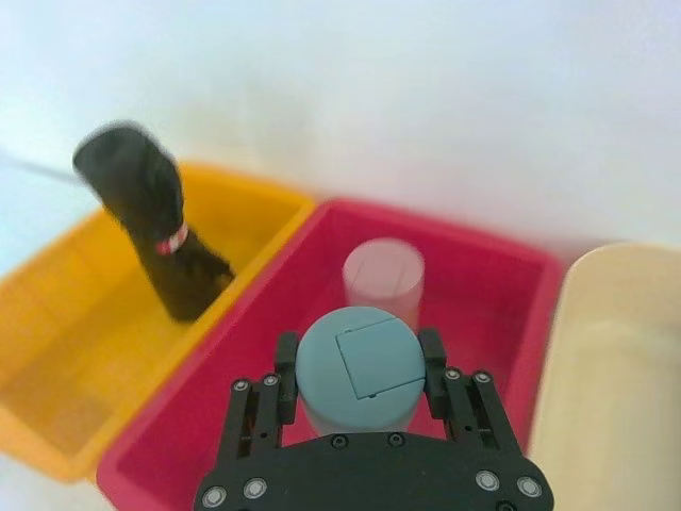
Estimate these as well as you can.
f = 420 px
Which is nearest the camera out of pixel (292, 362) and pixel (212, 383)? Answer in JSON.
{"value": "pixel (292, 362)"}
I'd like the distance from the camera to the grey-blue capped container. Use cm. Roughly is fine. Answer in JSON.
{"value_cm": 15}
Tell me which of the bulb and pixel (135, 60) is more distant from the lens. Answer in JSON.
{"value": null}
